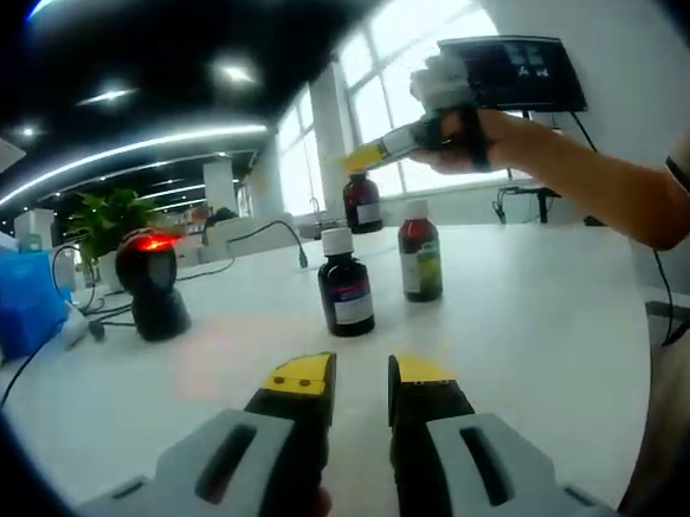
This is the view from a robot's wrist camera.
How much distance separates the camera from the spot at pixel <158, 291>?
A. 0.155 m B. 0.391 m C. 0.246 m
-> C
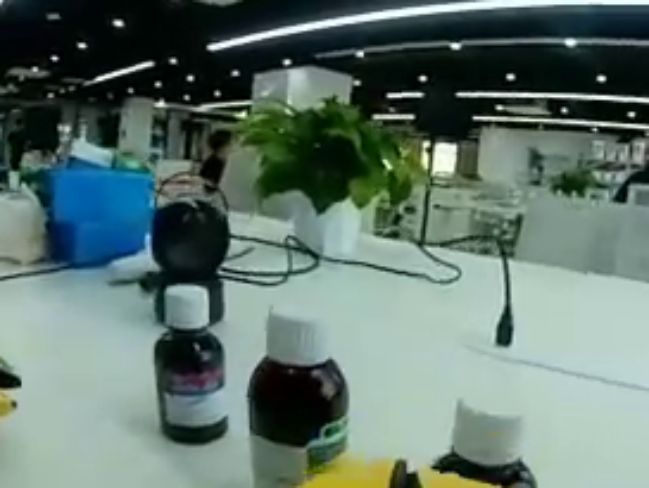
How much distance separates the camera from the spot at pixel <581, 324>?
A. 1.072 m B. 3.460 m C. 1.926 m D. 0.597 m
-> D
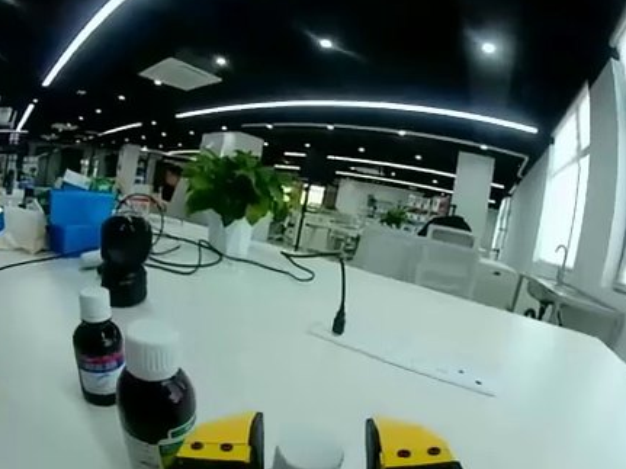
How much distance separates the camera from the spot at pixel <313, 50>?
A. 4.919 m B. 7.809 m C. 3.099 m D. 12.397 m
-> C
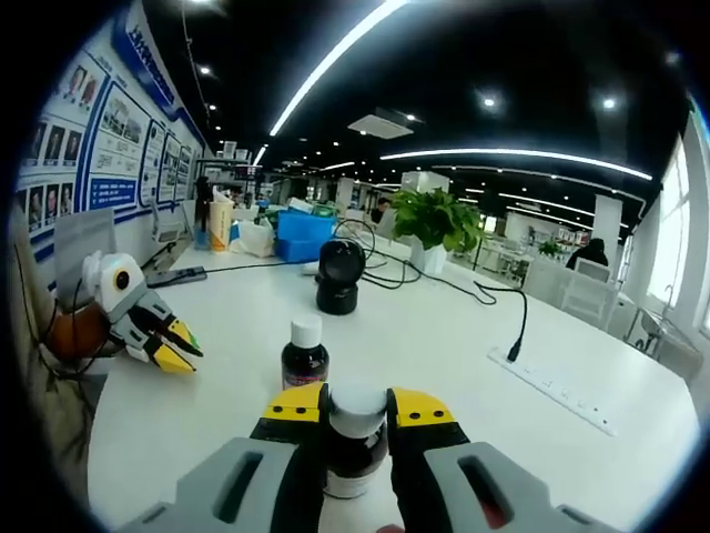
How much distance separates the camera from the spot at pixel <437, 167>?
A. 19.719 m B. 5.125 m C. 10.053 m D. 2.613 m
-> B
